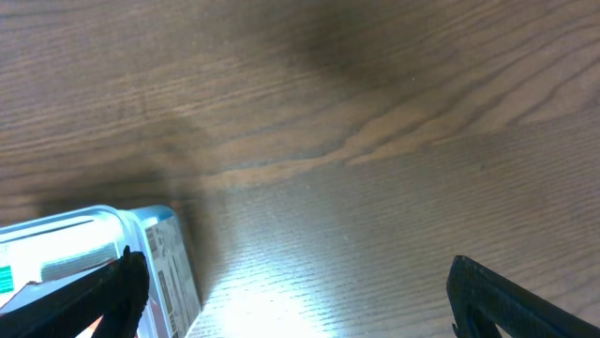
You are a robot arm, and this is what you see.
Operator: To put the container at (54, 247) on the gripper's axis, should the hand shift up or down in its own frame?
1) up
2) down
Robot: 2
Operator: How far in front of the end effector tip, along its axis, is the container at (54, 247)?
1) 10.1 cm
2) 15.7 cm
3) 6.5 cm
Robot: 1
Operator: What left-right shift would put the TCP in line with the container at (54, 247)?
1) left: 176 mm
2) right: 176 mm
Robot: 1
